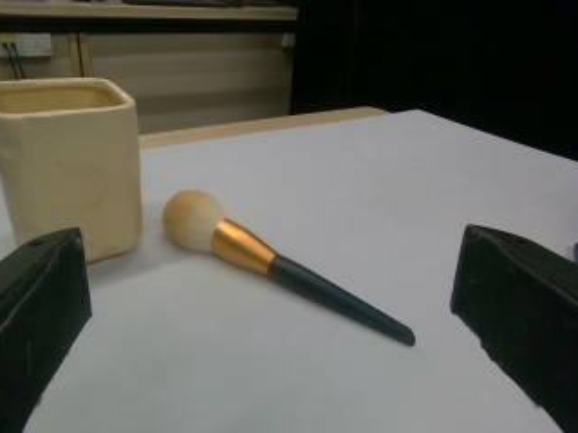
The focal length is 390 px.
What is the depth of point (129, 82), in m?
1.544
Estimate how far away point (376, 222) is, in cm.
35.0
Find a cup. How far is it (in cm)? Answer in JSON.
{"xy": [62, 121], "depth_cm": 21.4}
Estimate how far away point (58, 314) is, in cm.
7.8
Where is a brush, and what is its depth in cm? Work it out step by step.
Pixel: (201, 230)
Edges: (165, 205), (407, 326)
Span in the image = sqrt((407 - 165)**2 + (326 - 205)**2) = 271 px
Real span ~ 18.2 cm
Depth = focal length * real span / span in the image = 390 * 18.2 / 271 = 26.2 cm
